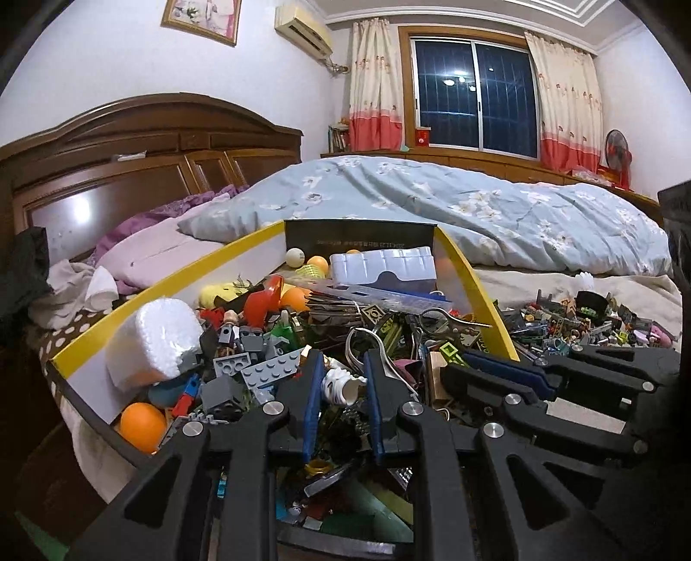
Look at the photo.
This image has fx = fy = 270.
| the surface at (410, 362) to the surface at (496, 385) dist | 2.1 inches |
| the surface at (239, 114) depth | 44.8 inches |
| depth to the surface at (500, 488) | 1.7 inches |
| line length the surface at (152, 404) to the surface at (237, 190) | 44.8 inches |
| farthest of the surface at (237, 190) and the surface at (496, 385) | The surface at (237, 190) |
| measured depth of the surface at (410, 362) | 5.7 inches |
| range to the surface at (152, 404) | 5.6 inches |
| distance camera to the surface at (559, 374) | 3.7 inches |
